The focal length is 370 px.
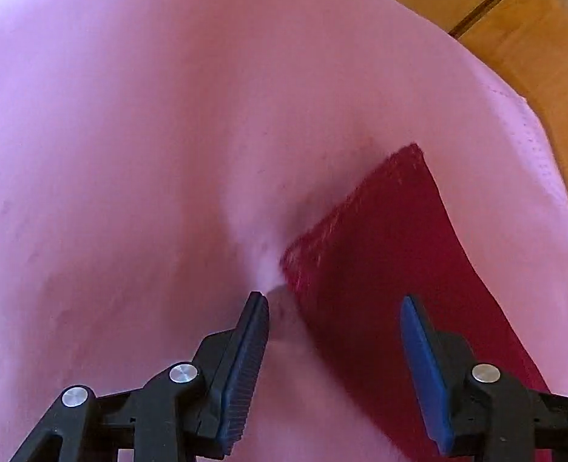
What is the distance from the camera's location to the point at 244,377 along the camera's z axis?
0.087m

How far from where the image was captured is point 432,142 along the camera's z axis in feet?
0.669

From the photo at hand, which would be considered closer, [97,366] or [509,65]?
[97,366]

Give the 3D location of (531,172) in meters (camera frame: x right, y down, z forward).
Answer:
(0.221, -0.052, 0.284)

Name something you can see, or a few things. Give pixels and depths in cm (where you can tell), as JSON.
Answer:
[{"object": "long red sleeve", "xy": [396, 280]}, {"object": "pink sheet", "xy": [91, 147], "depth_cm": 11.3}]

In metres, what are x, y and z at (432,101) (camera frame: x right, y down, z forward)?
(0.095, -0.084, 0.221)

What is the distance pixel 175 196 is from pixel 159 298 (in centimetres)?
3.4

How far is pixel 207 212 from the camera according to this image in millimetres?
123

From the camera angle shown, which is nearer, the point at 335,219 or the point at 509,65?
the point at 335,219

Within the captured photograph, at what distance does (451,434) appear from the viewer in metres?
0.062

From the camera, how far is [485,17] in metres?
0.355

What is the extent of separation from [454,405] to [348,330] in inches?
2.62

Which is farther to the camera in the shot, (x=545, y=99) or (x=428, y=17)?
(x=428, y=17)

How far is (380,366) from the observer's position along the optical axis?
0.434 feet

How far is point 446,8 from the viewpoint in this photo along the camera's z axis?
0.394 m

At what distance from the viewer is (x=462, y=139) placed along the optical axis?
0.230 metres

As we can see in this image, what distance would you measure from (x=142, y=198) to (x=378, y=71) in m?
0.149

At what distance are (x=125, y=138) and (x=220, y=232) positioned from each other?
0.153 feet
